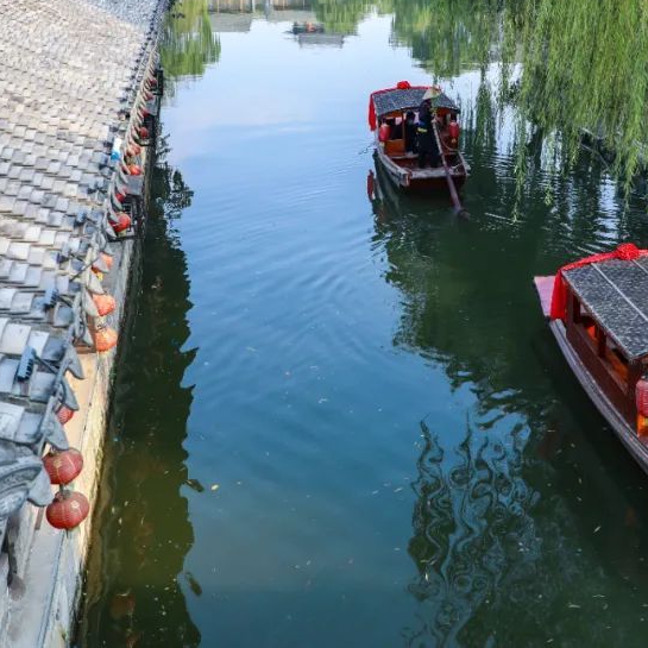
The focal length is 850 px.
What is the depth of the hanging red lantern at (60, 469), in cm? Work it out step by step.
Edge pixels: (43, 465), (83, 465)
Physical size ≈ 22.7 cm
Size in pixels = 83 - 43 = 40 px
Depth = focal length · physical size / size in pixels = 850 · 22.7 / 40 = 482.4 cm
